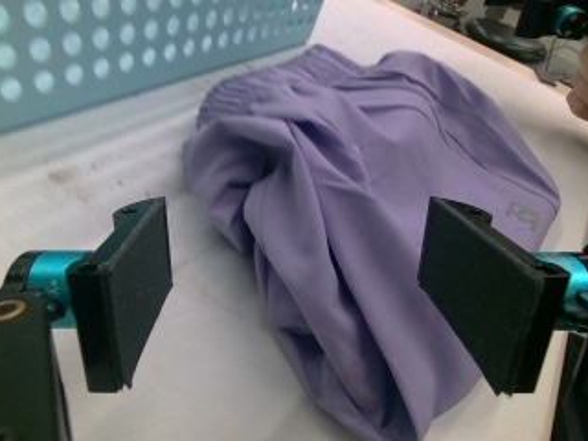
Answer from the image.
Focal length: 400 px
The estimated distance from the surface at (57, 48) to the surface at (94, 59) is 0.02 meters.
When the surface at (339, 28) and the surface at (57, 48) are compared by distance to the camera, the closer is the surface at (57, 48).
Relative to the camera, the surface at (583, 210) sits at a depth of 0.29 meters.
